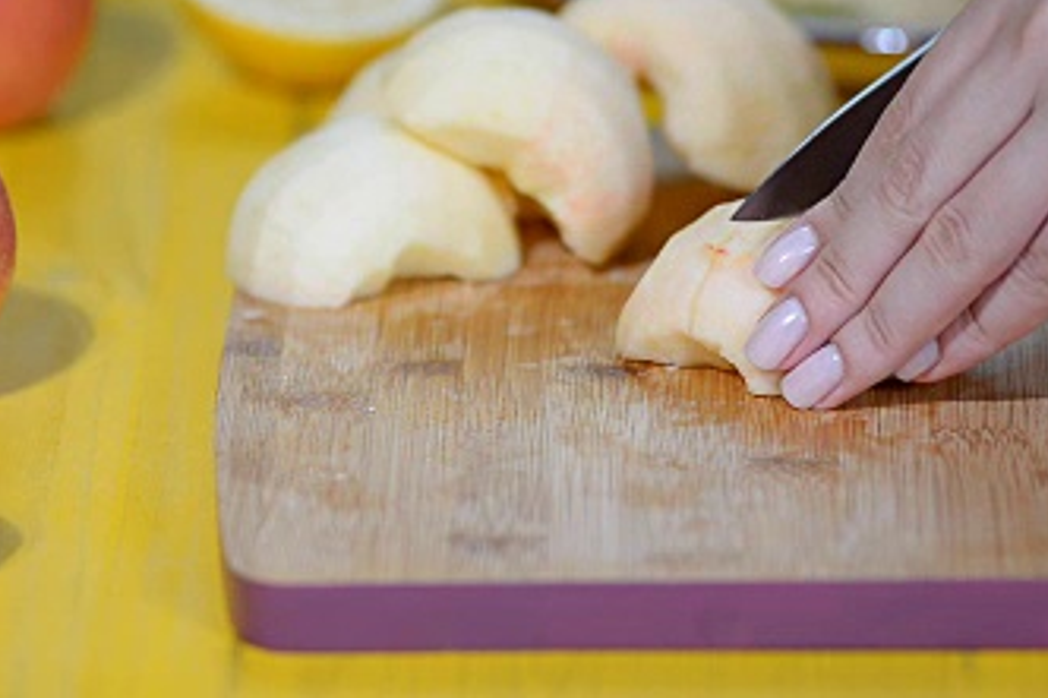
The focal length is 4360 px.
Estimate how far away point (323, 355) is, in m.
0.861
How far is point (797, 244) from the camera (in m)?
0.832
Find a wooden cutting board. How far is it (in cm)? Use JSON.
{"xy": [746, 487], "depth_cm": 80.1}
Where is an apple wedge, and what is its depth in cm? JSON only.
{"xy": [525, 115], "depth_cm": 89.1}
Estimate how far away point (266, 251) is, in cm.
88.3
